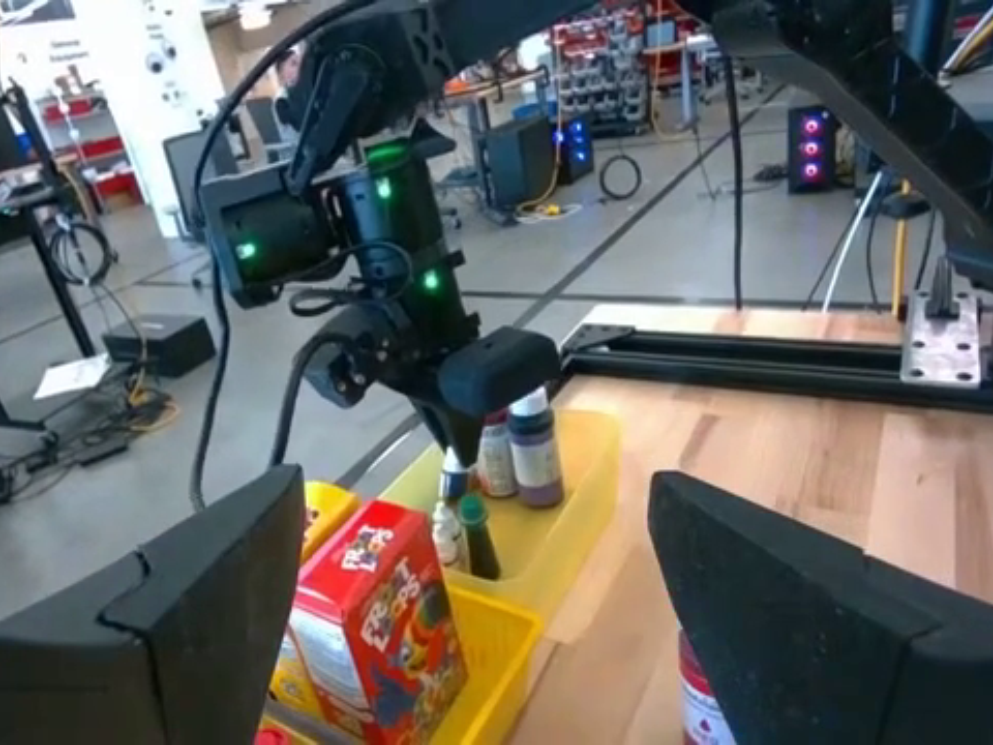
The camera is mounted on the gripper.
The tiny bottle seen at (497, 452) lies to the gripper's right.
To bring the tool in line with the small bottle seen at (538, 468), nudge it right.
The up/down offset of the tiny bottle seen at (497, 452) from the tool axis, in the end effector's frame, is 172 mm down.
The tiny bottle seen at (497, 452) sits 512 mm from the camera.
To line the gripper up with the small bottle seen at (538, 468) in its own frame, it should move 78 mm right and 176 mm down.
